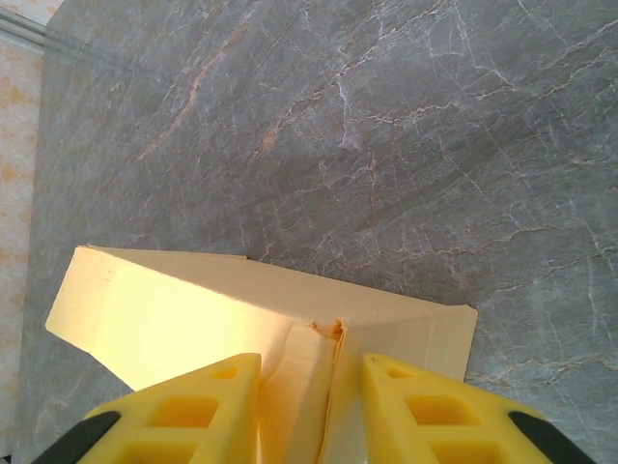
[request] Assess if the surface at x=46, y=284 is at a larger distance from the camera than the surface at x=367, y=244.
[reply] yes
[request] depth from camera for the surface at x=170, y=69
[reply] approx. 0.351m
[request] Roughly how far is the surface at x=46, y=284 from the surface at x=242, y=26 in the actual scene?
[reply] approx. 0.457m
